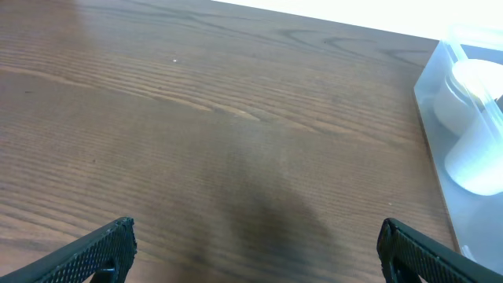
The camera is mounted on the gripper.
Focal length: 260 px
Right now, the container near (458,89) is 0.29 m from the gripper tips.
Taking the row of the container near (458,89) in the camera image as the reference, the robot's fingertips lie below it.
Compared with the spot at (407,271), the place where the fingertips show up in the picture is higher.
